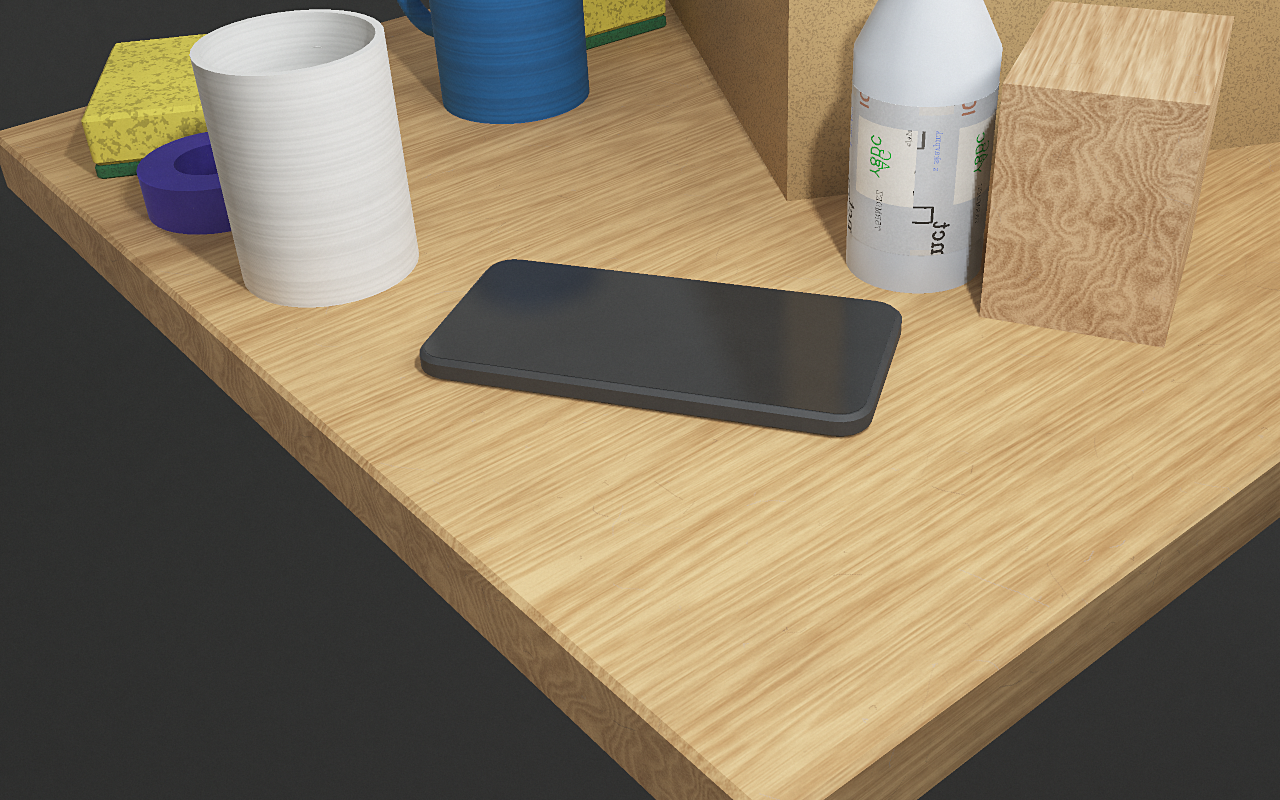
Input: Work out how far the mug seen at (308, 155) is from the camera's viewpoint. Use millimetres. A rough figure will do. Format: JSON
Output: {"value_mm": 467}
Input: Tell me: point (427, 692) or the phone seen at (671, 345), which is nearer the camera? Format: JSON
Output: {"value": "phone seen at (671, 345)"}
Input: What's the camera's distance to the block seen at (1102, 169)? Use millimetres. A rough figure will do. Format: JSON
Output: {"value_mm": 425}
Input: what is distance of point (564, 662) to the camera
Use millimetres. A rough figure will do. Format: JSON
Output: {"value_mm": 354}
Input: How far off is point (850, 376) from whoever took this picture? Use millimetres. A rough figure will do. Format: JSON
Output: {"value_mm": 429}
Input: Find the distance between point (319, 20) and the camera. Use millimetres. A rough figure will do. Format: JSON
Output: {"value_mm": 504}
